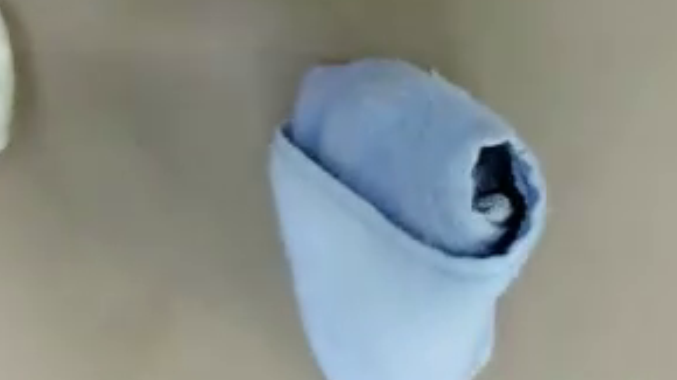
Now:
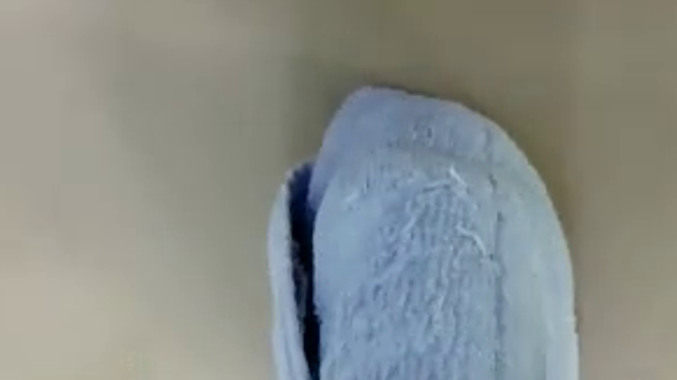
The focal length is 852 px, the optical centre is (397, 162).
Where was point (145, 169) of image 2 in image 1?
[154, 155]
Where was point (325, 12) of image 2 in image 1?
[281, 19]
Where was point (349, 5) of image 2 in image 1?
[297, 12]
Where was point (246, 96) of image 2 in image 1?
[229, 87]
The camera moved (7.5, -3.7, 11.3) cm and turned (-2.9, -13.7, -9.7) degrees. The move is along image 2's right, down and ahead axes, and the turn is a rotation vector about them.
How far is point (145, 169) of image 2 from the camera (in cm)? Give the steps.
Same point in image 1: (154, 155)
Lens distortion: small
With the camera's turn undone = (154, 155) rotated by (2.9, 13.7, 9.7) degrees = (371, 90)
Shift in x = 371 − 145 = 226 px
Pixels from centre = 371 − 397 = -26 px
Depth = (focal length × move right − pixels from centre × move ahead) ÷ shift = (852 × 7.5 − (-26) × 11.3) ÷ 226 = (6390 − (-293.8)) ÷ 226 = 6683.8 ÷ 226 = 29.6 cm
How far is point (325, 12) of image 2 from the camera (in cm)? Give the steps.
Same point in image 1: (281, 19)
Lens distortion: small
With the camera's turn undone = (281, 19) rotated by (2.9, 13.7, 9.7) degrees = (514, -26)
Shift in x = 514 − 325 = 189 px
Pixels from centre = 514 − 397 = 117 px
Depth = (focal length × move right − pixels from centre × move ahead) ÷ shift = (852 × 7.5 − 117 × 11.3) ÷ 189 = (6390 − 1322.1) ÷ 189 = 5067.9 ÷ 189 = 26.8 cm
